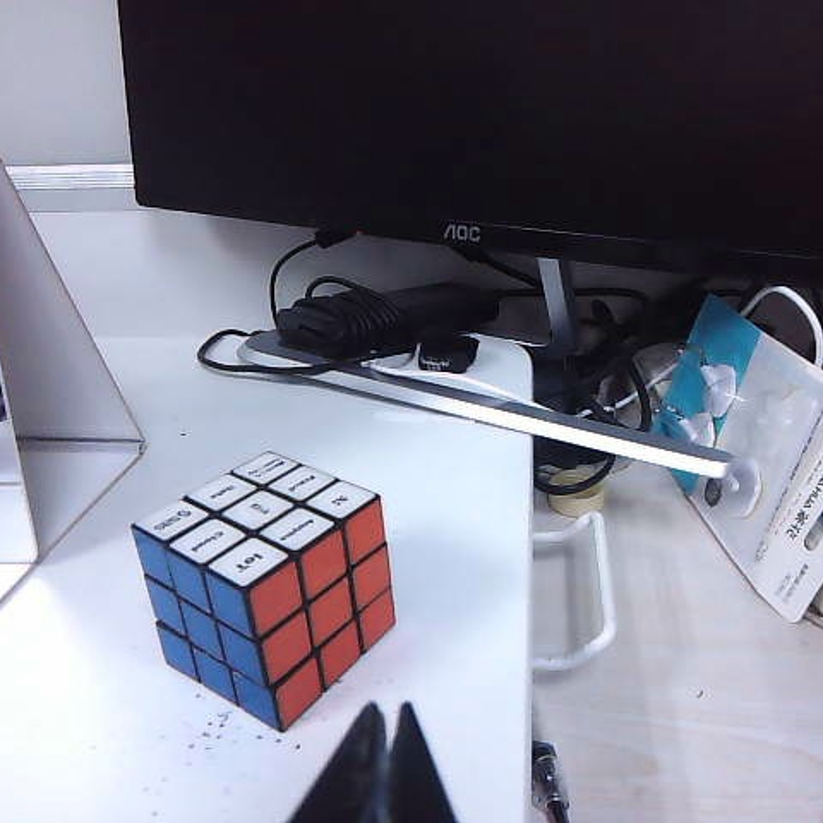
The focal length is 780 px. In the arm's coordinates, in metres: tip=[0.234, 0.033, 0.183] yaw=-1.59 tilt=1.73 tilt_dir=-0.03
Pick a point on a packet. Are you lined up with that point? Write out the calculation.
Packet: at (779, 453)
Going straight down, the gripper lands: below the image
Error right in the image ≈ 0.152 m
Error up in the image ≈ 0.271 m
Image right, in the arm's axes = (cos(yaw), sin(yaw)) = (cos(-1.59), sin(-1.59)) = (-0.019, -1.000)
Image up, in the arm's axes = (-sin(yaw), cos(yaw)) = (1.000, -0.019)
Move = error right · image right + error up · image up = 0.152 · (-0.019, -1.000) + 0.271 · (1.000, -0.019) = (0.268, -0.157) m
New position = tip + move = (0.234, 0.033) + (0.268, -0.157) = (0.502, -0.124) m
Distance to move = √(0.268² + (-0.157)²) = 0.311 m
Lined up (within 0.02 m)? 0.311 ≥ 0.02, so no
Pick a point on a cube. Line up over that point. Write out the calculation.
Cube: at (266, 585)
Going straight down, the gripper lands: below the image
Error right in the image ≈ -0.051 m
Error up in the image ≈ 0.110 m
Image right, in the arm's axes = (cos(yaw), sin(yaw)) = (cos(-1.59), sin(-1.59)) = (-0.019, -1.000)
Image up, in the arm's axes = (-sin(yaw), cos(yaw)) = (1.000, -0.019)
Move = error right · image right + error up · image up = -0.051 · (-0.019, -1.000) + 0.110 · (1.000, -0.019) = (0.111, 0.049) m
New position = tip + move = (0.234, 0.033) + (0.111, 0.049) = (0.345, 0.082) m
Distance to move = √(0.111² + 0.049²) = 0.121 m
Lined up before the move (within 0.02 m)? 0.121 ≥ 0.02, so no
